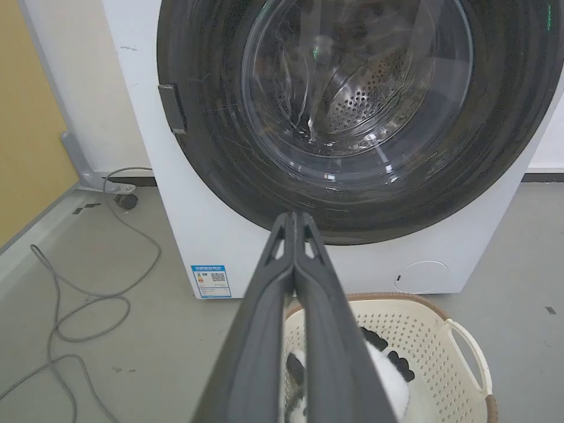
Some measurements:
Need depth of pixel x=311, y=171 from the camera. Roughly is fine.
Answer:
around 48 cm
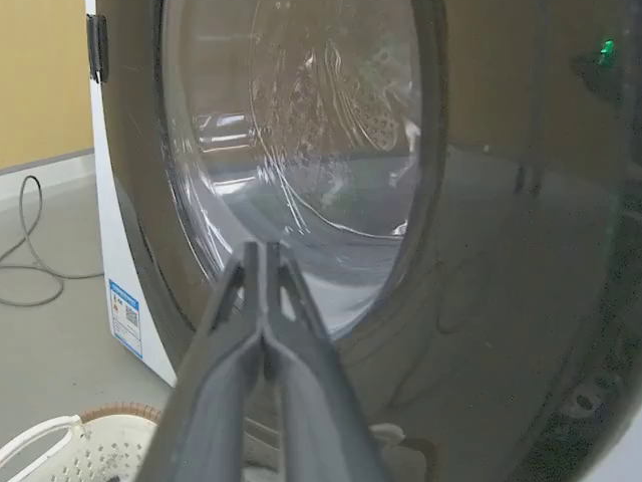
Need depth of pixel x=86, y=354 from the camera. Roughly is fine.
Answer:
around 72 cm
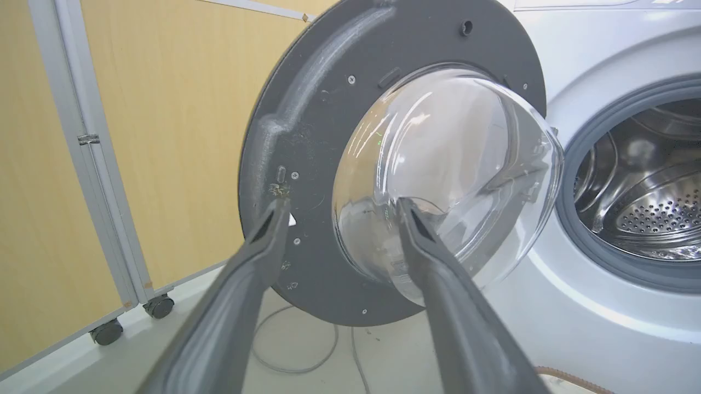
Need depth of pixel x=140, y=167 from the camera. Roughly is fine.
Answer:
around 60 cm
